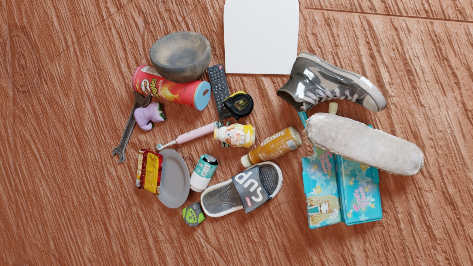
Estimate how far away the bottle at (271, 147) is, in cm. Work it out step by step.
Edges: (241, 162), (299, 133)
True span ≈ 16.9 cm
Span in pixels = √((299 - 241)² + (162 - 133)²) = 65 px
Focal length ≈ 340 px
Depth = focal length · true span / span in pixels = 340 · 16.9 / 65 = 88.4 cm
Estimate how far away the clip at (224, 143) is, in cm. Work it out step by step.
Edges: (227, 120), (227, 147)
True span ≈ 7.4 cm
Span in pixels = 147 - 120 = 27 px
Depth = focal length · true span / span in pixels = 340 · 7.4 / 27 = 93.2 cm
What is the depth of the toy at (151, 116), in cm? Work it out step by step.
Edges: (136, 121), (162, 111)
True span ≈ 8.7 cm
Span in pixels = √((162 - 136)² + (121 - 111)²) = 28 px
Depth = focal length · true span / span in pixels = 340 · 8.7 / 28 = 105.6 cm
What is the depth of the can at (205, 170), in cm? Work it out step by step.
Edges: (211, 155), (194, 191)
True span ≈ 11.2 cm
Span in pixels = √((211 - 194)² + (191 - 155)²) = 40 px
Depth = focal length · true span / span in pixels = 340 · 11.2 / 40 = 95.2 cm
